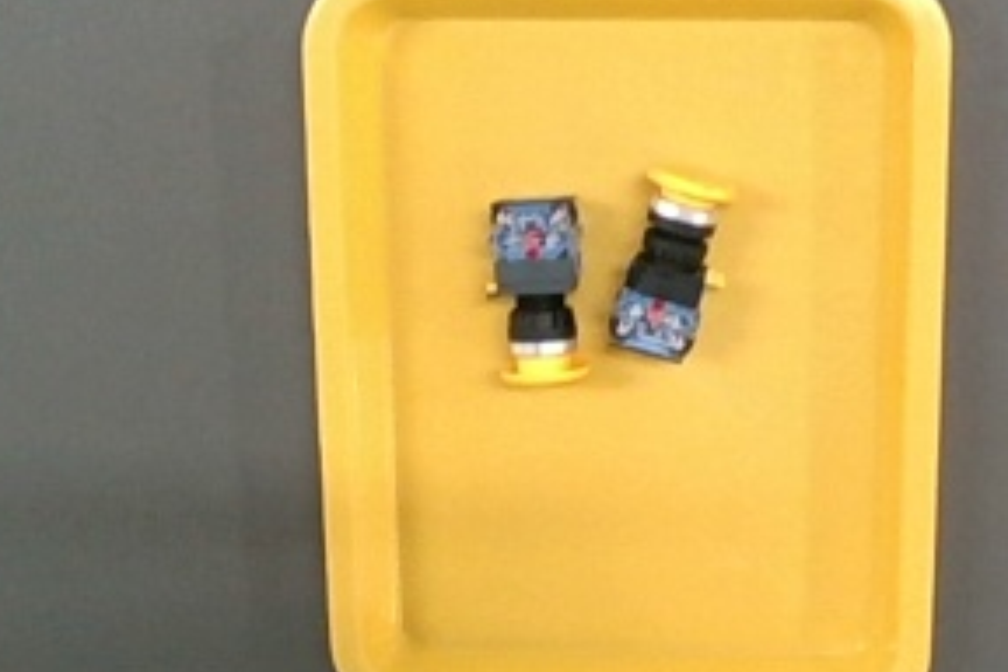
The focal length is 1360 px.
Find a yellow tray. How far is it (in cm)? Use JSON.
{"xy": [656, 547], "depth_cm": 62.2}
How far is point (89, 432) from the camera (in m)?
0.625
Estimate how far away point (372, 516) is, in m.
0.609
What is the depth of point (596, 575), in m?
0.625
